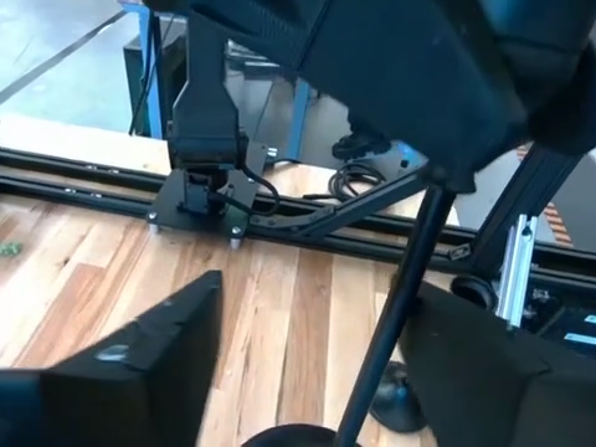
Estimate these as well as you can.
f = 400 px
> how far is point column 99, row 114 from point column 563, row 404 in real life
~259.1 cm.
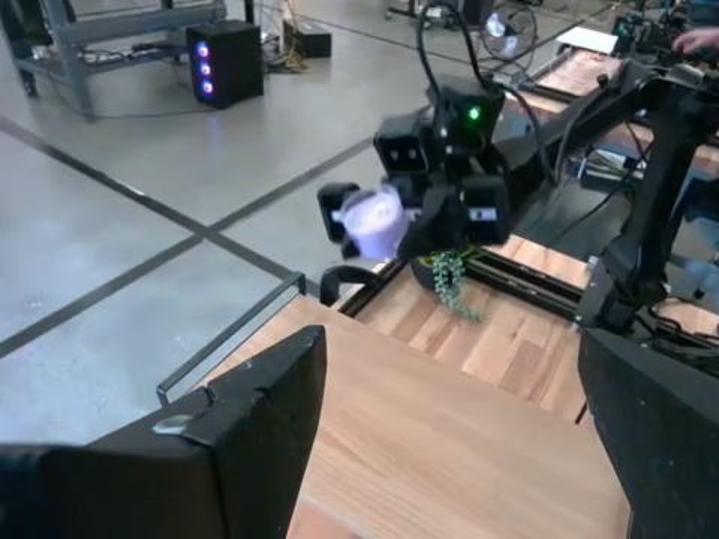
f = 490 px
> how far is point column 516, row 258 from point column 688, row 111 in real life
~44.6 cm.
